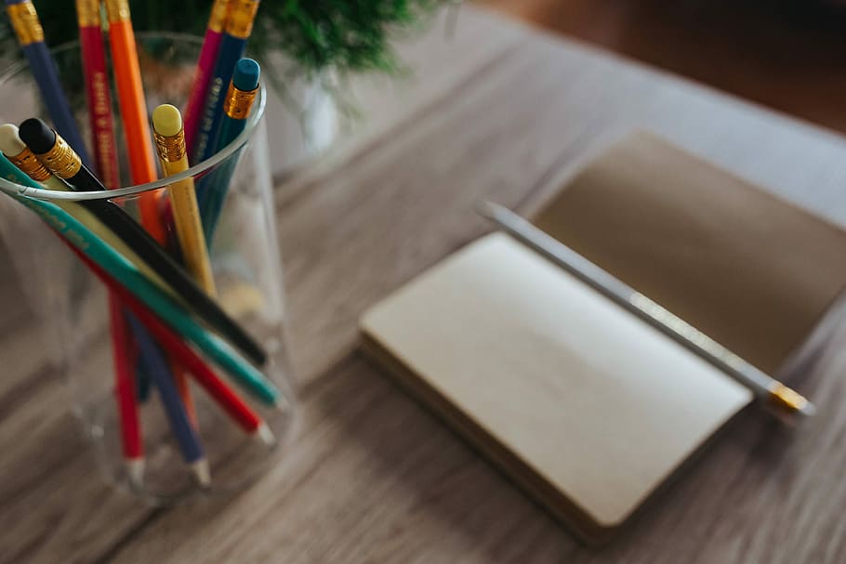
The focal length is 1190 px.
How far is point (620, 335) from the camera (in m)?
0.461
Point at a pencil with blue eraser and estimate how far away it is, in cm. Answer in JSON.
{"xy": [226, 137], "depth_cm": 35.9}
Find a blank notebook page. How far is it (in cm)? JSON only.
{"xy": [554, 373], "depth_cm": 44.3}
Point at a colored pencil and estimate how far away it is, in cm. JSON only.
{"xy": [134, 233], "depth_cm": 35.5}
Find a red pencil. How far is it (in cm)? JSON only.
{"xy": [185, 357], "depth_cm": 40.9}
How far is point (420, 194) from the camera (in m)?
0.542
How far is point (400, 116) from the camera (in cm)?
58.9
